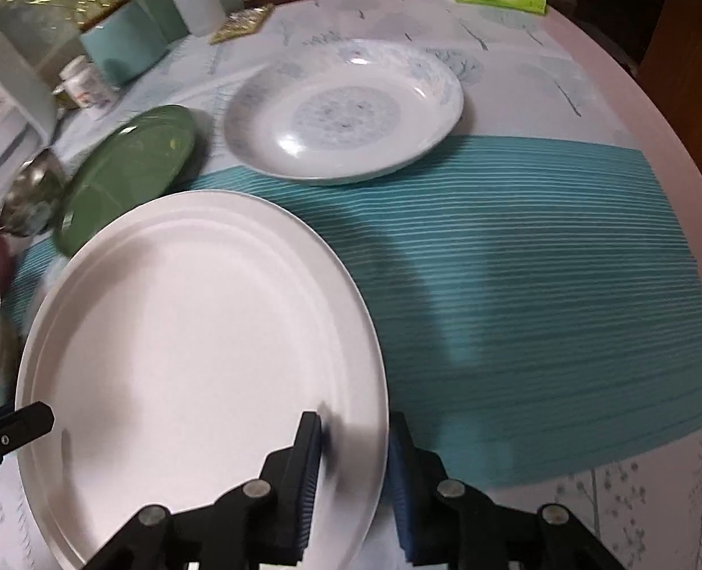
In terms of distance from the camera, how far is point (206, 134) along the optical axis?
10.81 inches

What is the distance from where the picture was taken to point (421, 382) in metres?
0.17

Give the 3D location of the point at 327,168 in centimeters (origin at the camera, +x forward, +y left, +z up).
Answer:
(22.3, 1.6, 7.8)

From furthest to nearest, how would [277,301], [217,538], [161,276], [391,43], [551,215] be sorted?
1. [391,43]
2. [551,215]
3. [161,276]
4. [277,301]
5. [217,538]

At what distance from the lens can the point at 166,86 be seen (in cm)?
33.9

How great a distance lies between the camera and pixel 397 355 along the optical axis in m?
0.17

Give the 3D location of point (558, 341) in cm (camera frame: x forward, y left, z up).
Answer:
(16.5, -11.3, -2.8)

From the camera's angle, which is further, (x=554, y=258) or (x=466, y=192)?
(x=466, y=192)

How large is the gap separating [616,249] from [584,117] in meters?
0.14

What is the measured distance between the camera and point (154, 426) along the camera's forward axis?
0.14 m

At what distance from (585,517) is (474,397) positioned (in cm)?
9.8

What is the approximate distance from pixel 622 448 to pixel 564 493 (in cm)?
4.5

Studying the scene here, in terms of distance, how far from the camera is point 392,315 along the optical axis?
7.25 inches

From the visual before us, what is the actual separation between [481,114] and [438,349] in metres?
0.19

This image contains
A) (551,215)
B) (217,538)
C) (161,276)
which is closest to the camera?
(217,538)

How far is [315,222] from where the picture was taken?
8.47 inches

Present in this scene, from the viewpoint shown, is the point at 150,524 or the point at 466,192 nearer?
the point at 150,524

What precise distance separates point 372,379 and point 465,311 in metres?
0.09

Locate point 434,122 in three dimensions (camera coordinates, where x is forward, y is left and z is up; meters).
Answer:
(0.228, -0.059, 0.118)

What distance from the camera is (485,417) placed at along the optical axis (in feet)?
0.51

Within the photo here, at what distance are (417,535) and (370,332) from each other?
7.2 cm

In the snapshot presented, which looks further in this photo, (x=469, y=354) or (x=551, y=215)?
(x=551, y=215)

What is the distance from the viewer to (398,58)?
0.25 metres
